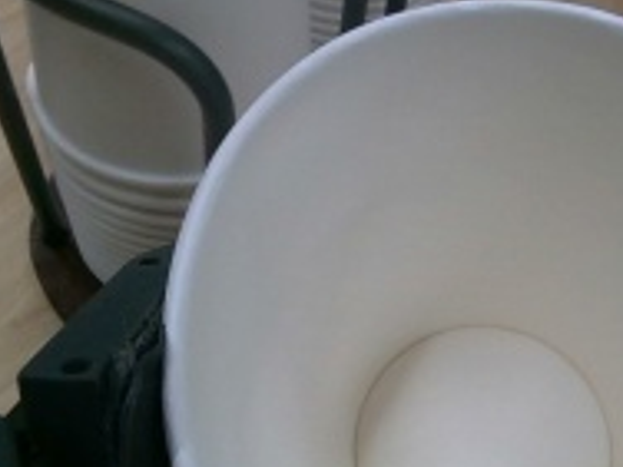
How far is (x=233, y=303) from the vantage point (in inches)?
3.34

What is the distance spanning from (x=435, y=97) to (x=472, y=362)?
5.6cm

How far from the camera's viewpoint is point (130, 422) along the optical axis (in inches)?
2.76

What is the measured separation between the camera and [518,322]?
126 mm

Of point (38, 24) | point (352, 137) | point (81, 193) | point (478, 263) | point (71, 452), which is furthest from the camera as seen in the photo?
point (81, 193)

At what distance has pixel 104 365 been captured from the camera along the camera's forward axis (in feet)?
0.223

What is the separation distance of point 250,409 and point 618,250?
0.175 ft

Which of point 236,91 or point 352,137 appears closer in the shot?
point 352,137

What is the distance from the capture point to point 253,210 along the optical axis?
85 mm

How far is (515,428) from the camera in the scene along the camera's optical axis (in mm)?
119

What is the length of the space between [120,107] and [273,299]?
9.3cm

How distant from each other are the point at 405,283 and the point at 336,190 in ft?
0.094

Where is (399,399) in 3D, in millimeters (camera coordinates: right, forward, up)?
(16, 128, -30)

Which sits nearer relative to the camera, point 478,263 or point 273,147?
point 273,147

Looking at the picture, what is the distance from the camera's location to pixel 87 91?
17.0 cm

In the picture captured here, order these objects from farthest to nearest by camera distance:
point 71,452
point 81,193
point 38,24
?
1. point 81,193
2. point 38,24
3. point 71,452

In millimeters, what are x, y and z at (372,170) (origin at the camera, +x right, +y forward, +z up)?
(8, 95, 8)

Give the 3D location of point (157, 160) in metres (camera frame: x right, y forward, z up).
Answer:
(-0.036, 0.178, 0.017)

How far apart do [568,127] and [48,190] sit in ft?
0.576

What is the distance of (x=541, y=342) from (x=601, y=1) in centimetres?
30.4

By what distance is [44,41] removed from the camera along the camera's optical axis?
0.558 feet

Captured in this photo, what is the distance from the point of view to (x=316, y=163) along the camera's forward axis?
0.089 metres

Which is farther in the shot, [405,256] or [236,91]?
[236,91]
